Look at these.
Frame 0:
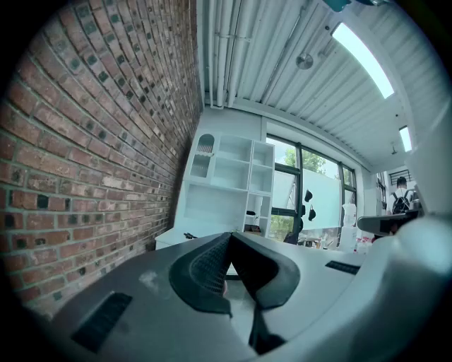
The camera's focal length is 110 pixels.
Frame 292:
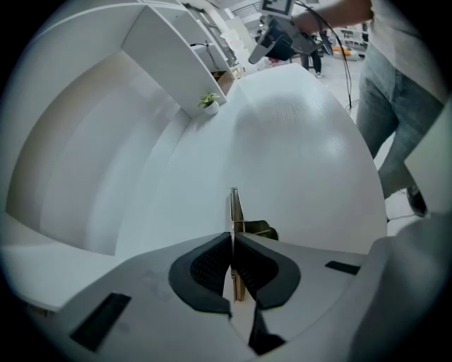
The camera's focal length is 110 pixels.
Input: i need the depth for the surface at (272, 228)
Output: 5.3 inches
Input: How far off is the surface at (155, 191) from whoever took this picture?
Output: 13.6 inches
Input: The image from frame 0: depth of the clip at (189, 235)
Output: 31.9 inches
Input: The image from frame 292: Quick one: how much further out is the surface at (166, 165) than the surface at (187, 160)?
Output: 2.6 inches
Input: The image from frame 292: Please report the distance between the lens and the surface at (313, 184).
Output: 5.1 inches
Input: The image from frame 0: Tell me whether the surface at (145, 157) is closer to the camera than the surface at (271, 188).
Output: yes
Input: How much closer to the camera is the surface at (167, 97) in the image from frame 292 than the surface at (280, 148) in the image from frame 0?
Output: 61.8 inches
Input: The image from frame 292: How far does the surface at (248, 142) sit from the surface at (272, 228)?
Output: 7.0 inches
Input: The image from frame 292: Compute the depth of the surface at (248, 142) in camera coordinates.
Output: 8.9 inches
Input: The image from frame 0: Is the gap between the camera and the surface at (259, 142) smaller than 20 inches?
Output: no
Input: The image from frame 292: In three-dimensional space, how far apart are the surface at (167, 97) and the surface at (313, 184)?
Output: 30.0 inches
